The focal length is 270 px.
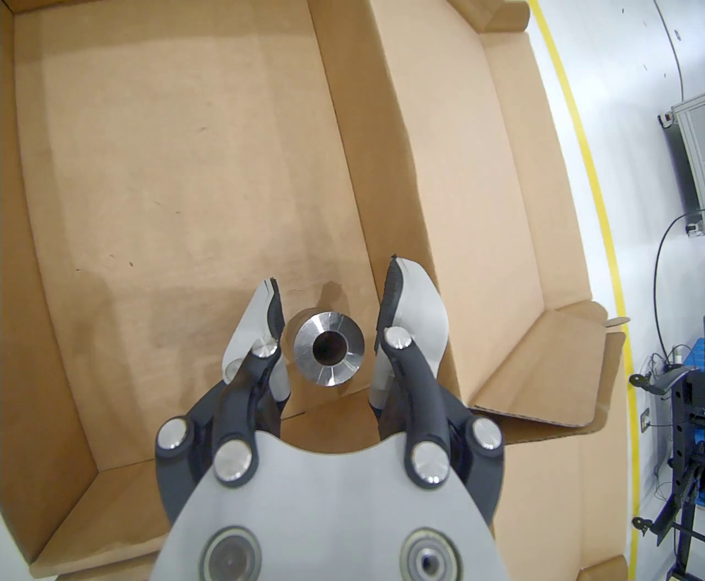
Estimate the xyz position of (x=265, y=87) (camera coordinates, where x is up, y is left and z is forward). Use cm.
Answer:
(13.5, 5.5, 18.0)

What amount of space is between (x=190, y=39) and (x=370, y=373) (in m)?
0.266

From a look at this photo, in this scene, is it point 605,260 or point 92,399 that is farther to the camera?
point 605,260

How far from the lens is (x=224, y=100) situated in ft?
0.566

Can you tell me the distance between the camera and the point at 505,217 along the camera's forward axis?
0.219 meters

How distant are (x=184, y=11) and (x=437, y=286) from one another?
248mm

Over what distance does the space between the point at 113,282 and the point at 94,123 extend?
0.327 feet

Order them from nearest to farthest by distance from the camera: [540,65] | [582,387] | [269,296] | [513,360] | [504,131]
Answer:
[269,296], [582,387], [513,360], [504,131], [540,65]

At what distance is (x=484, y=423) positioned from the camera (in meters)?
0.070

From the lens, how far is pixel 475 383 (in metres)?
0.147

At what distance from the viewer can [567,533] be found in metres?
0.233

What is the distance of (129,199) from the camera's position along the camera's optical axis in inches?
6.18

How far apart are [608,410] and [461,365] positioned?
8.1 centimetres

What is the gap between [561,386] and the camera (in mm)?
148

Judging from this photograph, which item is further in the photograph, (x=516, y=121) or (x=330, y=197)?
(x=516, y=121)

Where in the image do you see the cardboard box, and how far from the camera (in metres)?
[164, 137], 0.163 metres

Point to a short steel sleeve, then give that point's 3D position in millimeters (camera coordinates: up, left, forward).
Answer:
(328,347), at (-37, 9, 142)

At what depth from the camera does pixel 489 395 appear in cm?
14.6

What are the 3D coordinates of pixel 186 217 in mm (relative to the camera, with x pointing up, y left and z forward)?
(39, 100, 166)
